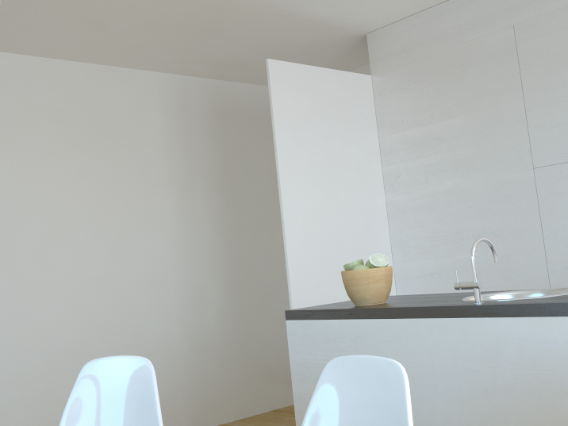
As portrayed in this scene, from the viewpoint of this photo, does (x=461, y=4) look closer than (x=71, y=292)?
Yes

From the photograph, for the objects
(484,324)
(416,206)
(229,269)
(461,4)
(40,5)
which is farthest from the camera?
(229,269)

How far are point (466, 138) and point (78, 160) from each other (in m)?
2.59

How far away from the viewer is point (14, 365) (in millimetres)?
4370

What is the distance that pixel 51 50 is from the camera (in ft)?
15.1

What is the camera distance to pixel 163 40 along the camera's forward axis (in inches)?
183

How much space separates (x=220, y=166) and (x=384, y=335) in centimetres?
331

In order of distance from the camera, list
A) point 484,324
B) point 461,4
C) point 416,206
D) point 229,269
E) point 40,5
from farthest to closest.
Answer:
point 229,269, point 416,206, point 461,4, point 40,5, point 484,324

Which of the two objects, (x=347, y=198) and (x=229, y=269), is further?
(x=229, y=269)

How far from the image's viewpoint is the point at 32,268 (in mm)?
4513

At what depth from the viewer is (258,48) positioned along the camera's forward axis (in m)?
5.02

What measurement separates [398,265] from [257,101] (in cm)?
204

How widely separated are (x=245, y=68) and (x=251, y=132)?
62 cm

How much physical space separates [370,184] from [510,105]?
1.07 m

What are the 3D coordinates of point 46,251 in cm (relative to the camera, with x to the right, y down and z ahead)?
(-156, 25, 459)

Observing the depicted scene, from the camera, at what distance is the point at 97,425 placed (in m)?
2.21

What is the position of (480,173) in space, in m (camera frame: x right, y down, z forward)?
(1.19, -0.24, 4.29)

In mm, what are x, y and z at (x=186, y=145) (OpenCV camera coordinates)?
(-762, -525, 5434)

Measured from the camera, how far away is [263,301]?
576 cm

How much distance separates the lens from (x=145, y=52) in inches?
191

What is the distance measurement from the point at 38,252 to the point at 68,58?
1355 millimetres

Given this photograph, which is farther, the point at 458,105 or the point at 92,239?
the point at 92,239

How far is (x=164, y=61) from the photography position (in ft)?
16.7
